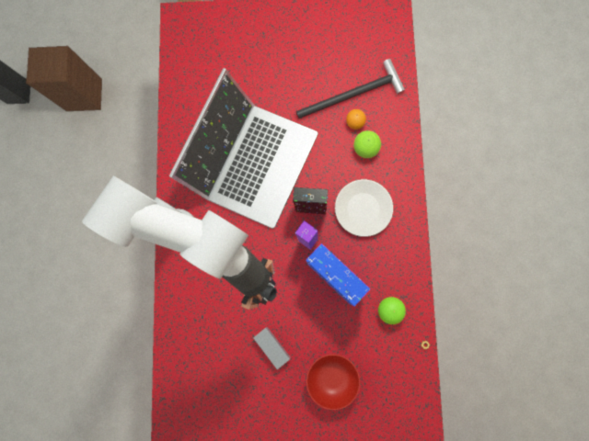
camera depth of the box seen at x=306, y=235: 1.14 meters
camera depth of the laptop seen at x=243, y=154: 1.37 meters
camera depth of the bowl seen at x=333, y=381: 1.26 meters
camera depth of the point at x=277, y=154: 1.36 meters
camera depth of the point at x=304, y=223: 1.14 meters
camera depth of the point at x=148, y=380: 1.97 meters
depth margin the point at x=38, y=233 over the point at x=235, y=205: 0.76 meters
